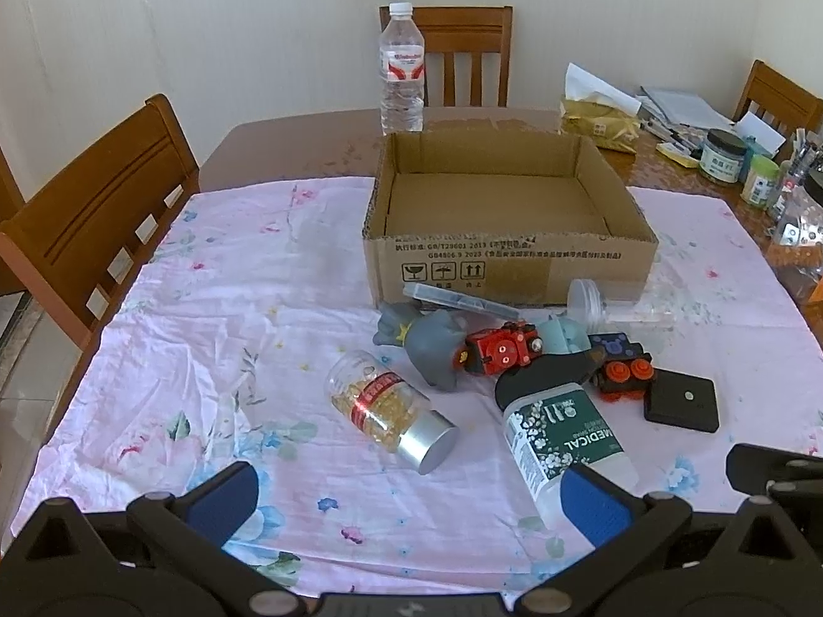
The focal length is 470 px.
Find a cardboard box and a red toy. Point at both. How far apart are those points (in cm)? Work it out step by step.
Cardboard box: at (500, 215), depth ≈ 49.5 cm
Red toy: at (514, 344), depth ≈ 32.9 cm
Difference across the image ≈ 15.1 cm
Depth difference = 49.5 - 32.9 = 16.6 cm
Total distance = sqrt(difference across the image^2 + depth difference^2) = sqrt(15.1^2 + 16.6^2) = 22.4 cm
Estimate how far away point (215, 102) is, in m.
1.310
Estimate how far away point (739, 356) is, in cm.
36.5
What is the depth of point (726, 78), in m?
1.163
